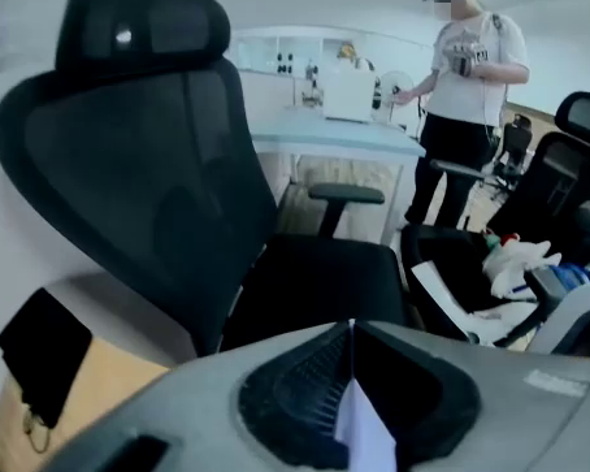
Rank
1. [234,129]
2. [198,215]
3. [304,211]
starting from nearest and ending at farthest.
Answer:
[198,215], [234,129], [304,211]

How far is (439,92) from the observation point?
26.77 inches

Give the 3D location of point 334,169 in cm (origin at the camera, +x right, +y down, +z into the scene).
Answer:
(46.1, -81.3, 228.0)

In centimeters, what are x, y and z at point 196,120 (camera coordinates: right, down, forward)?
(-20.7, -22.4, 35.7)

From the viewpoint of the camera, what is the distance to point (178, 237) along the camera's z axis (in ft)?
1.11

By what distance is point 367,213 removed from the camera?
1.59 metres

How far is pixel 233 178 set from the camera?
0.47 meters

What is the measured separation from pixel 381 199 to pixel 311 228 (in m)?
0.99

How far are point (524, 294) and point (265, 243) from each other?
2.754ft

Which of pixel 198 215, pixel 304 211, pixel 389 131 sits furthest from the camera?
pixel 304 211

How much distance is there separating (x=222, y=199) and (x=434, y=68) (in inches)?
49.82

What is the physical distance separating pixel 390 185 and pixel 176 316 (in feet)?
7.31

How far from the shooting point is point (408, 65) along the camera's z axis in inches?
108.73

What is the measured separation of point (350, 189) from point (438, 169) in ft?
1.20

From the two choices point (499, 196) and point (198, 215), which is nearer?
point (198, 215)

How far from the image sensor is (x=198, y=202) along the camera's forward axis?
14.92 inches

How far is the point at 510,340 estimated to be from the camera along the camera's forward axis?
311 millimetres

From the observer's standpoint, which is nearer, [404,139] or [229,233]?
[229,233]

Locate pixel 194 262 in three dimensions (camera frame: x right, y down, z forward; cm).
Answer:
(-19.3, 4.9, 37.2)

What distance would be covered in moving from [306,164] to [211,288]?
222.1 cm

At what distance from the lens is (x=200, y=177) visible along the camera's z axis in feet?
1.25

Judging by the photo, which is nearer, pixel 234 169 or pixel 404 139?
pixel 234 169

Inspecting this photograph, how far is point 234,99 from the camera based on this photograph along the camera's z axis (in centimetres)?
44.9
